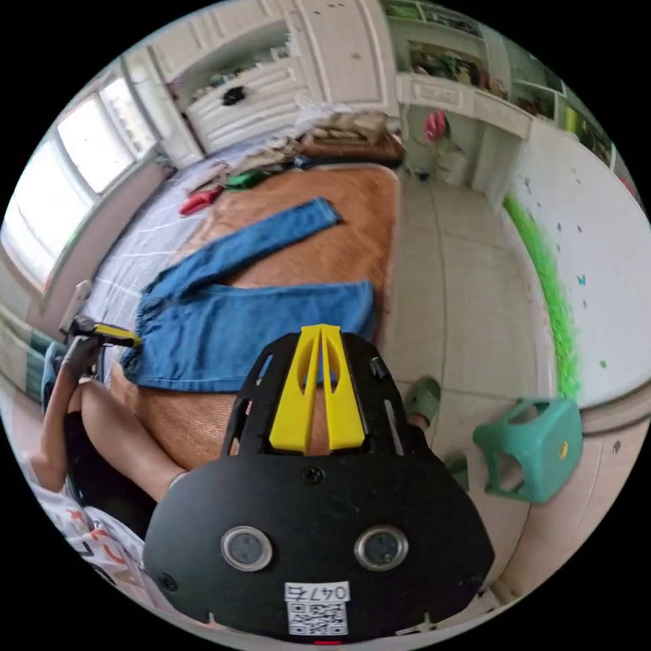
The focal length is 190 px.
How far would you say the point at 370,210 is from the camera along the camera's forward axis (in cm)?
40.2

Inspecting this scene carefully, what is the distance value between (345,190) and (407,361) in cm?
67.6

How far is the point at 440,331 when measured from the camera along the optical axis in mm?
779

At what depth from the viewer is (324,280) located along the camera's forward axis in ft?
1.07

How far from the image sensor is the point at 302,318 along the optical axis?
296 mm

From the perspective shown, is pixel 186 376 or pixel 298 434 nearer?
pixel 298 434

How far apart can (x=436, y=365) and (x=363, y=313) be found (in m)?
0.64

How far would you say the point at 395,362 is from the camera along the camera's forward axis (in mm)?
764

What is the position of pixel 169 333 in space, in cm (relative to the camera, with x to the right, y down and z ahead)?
(-35.7, 1.0, 34.3)

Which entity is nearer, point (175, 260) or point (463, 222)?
point (175, 260)

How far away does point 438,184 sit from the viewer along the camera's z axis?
4.107ft

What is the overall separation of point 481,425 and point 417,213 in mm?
1336

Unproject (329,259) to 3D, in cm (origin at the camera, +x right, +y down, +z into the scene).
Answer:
(0.5, -13.2, 34.7)

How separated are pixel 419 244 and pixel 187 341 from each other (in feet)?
3.93

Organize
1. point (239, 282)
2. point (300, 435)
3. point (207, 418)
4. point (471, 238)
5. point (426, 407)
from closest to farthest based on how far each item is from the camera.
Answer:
point (300, 435) < point (207, 418) < point (239, 282) < point (426, 407) < point (471, 238)

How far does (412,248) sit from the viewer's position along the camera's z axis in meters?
0.99

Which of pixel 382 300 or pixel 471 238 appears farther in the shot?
pixel 471 238

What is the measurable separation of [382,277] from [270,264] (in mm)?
228

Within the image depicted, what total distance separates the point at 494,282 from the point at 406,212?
0.75 m

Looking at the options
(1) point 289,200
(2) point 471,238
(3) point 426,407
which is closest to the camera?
(1) point 289,200

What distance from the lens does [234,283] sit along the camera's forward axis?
371 mm

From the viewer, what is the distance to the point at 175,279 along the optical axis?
392 mm

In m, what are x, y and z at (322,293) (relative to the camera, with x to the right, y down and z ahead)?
(-0.008, -0.059, 0.310)
